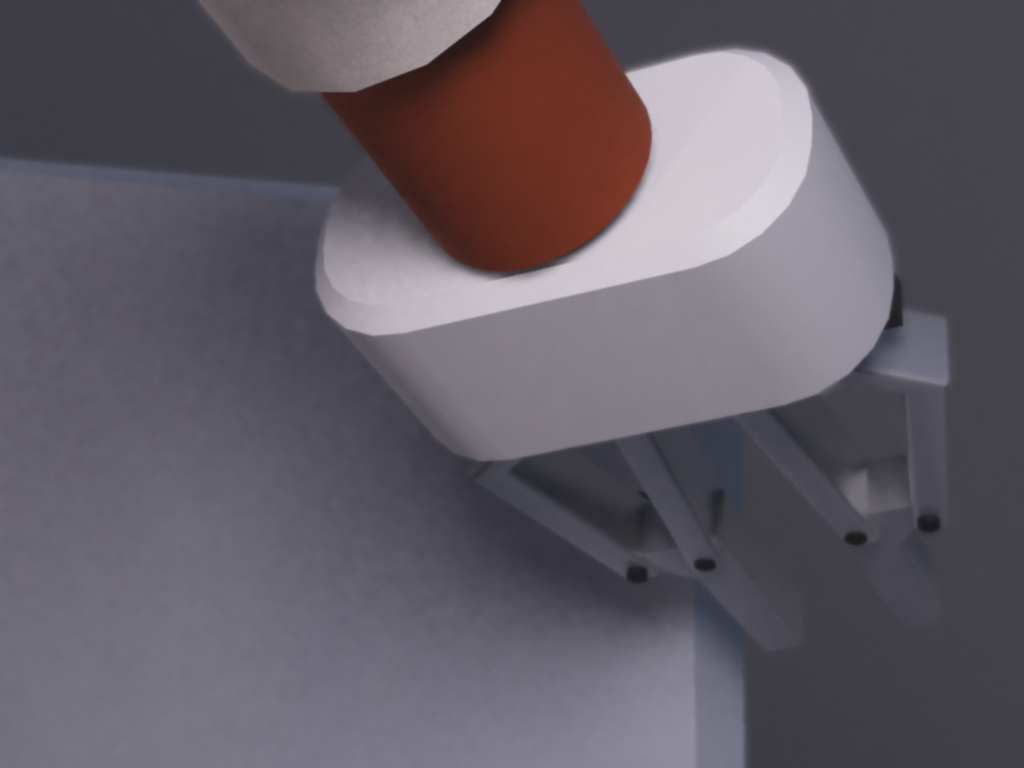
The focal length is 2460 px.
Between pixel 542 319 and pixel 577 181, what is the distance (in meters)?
0.029

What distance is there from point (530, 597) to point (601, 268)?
0.191 metres

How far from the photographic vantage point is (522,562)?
579mm

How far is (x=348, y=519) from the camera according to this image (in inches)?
24.09

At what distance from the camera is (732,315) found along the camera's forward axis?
0.406 m

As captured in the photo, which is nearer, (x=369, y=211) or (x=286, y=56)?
(x=286, y=56)

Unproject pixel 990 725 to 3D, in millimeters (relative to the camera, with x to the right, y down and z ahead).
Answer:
(527, 376, 2706)

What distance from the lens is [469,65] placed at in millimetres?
367

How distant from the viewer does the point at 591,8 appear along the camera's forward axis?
9.407 feet

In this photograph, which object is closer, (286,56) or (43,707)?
(286,56)

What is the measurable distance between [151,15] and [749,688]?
123.6 cm

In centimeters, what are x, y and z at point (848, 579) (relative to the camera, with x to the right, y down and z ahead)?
(38.2, 22.2, 278.9)

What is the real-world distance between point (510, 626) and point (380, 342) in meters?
0.178

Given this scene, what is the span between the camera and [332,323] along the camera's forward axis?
0.602 metres

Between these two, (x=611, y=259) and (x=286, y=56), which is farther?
(x=611, y=259)

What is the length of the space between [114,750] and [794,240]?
35.1 centimetres

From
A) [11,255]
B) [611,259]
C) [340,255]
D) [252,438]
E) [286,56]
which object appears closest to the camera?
[286,56]

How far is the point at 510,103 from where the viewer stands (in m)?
0.375

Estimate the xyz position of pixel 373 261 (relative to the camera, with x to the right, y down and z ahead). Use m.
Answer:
(-0.024, -0.021, 0.424)

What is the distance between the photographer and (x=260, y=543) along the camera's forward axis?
633 mm

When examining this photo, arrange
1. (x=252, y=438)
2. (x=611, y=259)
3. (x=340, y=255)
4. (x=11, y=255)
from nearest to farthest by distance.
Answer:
(x=611, y=259) → (x=340, y=255) → (x=252, y=438) → (x=11, y=255)

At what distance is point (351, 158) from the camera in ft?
10.353

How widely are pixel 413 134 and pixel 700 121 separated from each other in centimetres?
5.6
